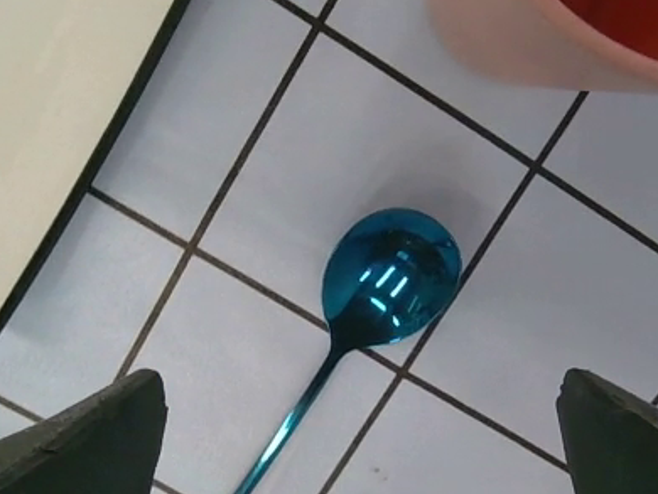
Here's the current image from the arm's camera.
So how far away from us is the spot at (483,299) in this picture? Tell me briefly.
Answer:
Close to 0.221 m.
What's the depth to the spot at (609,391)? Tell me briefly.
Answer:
The depth is 0.117 m.
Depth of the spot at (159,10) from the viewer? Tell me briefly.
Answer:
Looks like 0.202 m.
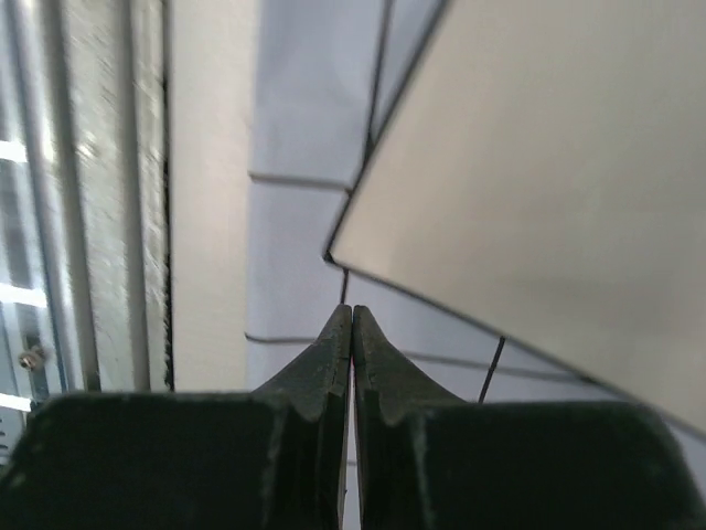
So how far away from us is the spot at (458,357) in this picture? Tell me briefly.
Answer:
Close to 0.225 m.
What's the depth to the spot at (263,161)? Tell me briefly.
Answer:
The depth is 0.189 m.
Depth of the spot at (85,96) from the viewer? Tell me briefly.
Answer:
Looks like 0.185 m.
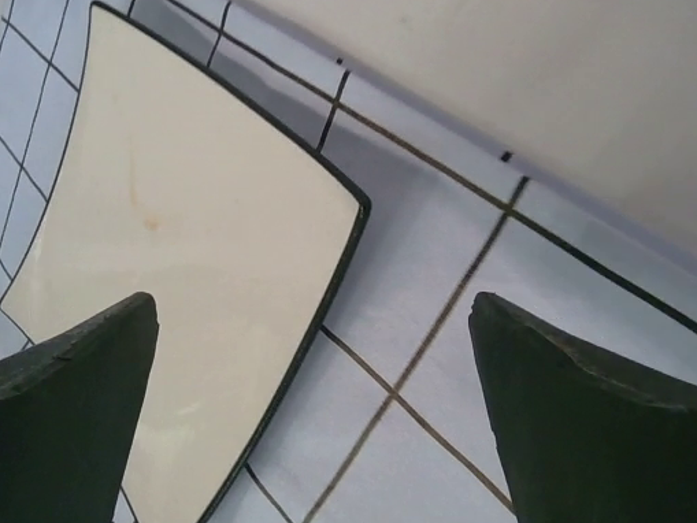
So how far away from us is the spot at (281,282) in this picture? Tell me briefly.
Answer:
Close to 0.235 m.
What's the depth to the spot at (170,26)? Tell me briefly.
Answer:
The depth is 0.283 m.
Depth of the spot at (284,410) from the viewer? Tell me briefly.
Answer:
Looks like 0.242 m.
